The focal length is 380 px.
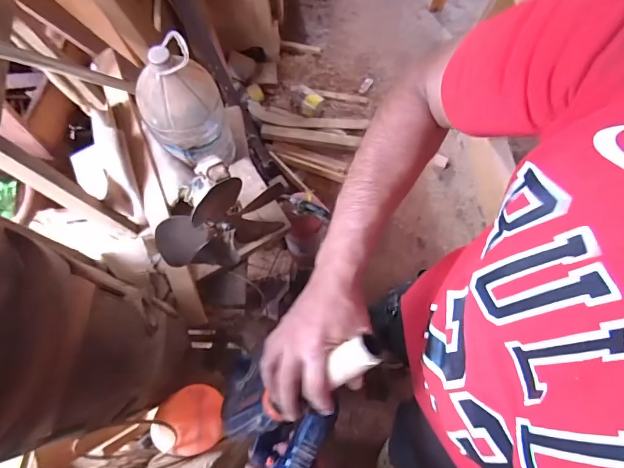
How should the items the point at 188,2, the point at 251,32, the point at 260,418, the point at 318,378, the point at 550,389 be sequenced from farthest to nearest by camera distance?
the point at 251,32, the point at 188,2, the point at 260,418, the point at 318,378, the point at 550,389

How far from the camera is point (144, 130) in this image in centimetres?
100.4

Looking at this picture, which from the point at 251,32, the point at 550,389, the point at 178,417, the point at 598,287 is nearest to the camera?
the point at 598,287

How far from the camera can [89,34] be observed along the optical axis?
1061 millimetres

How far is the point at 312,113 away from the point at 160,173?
82.0 centimetres

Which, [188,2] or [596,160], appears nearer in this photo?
[596,160]

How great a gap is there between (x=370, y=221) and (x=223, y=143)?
0.734 meters

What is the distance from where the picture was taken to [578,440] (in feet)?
0.781

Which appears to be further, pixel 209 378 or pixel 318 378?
pixel 209 378

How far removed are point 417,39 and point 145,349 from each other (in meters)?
1.865

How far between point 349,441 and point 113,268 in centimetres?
98.2

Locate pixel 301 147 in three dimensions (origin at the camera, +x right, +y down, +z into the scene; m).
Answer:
(-0.044, -0.363, 1.615)

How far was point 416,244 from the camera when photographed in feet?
4.750

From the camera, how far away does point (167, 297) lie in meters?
1.039

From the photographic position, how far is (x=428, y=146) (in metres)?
0.414

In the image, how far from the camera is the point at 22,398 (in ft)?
1.354

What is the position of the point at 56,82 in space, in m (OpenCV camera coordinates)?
(-0.611, -0.364, 0.920)

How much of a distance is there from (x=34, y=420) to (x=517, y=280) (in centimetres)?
52.0

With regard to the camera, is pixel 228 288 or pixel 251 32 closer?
pixel 228 288

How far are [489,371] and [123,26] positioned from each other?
126.7 centimetres

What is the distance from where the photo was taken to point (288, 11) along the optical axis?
5.811 feet

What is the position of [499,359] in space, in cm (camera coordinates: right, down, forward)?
(15.6, 10.5, 32.0)

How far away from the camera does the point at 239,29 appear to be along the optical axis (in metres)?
1.573
